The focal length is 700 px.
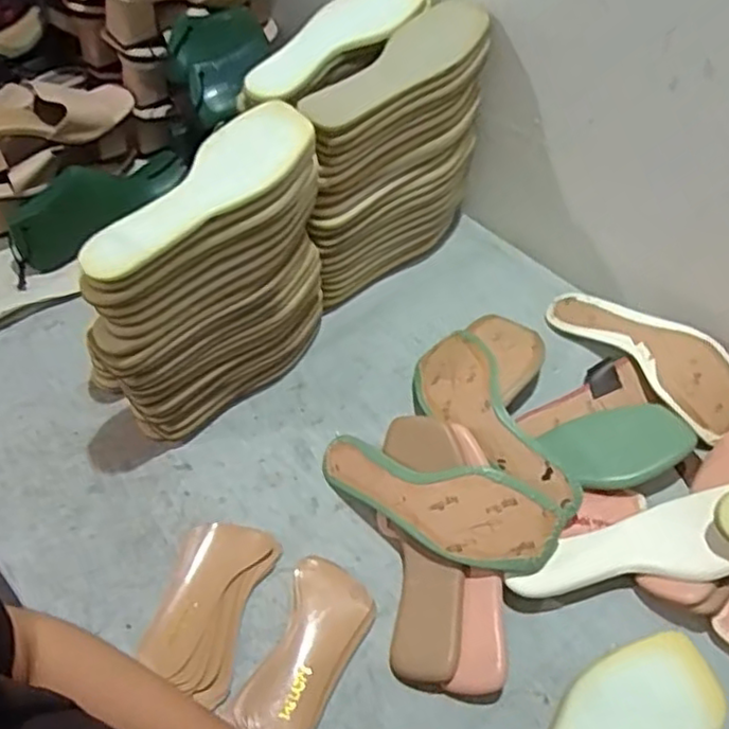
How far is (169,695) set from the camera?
421mm

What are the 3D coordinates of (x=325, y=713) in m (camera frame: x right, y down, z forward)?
(-0.032, 0.289, 0.546)

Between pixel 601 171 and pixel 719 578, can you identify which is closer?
pixel 719 578

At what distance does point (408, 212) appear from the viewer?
82.6 cm

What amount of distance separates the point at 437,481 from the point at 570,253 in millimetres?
351

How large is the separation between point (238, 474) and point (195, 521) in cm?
6.7

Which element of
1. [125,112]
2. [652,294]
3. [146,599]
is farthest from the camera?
[125,112]

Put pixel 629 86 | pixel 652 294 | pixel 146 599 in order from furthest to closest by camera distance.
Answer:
pixel 652 294 > pixel 629 86 > pixel 146 599

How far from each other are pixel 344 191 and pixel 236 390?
0.758ft

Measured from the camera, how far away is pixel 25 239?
0.827 metres

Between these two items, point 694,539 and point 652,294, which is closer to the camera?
point 694,539

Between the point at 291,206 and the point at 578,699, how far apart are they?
0.456m

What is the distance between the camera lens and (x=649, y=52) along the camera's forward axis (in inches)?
26.77

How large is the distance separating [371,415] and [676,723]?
0.403 metres

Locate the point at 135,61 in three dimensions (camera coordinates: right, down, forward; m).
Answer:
(-0.295, -0.380, 0.909)

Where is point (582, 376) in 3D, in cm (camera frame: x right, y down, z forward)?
(22.7, 1.7, 77.2)

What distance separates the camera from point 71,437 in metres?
0.712

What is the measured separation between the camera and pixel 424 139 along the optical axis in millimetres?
770

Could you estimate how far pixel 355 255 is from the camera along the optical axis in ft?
2.658

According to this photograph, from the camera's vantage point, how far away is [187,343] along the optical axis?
0.638m

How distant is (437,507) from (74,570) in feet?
1.124

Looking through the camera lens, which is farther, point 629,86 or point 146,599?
point 629,86

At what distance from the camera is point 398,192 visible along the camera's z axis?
791 mm
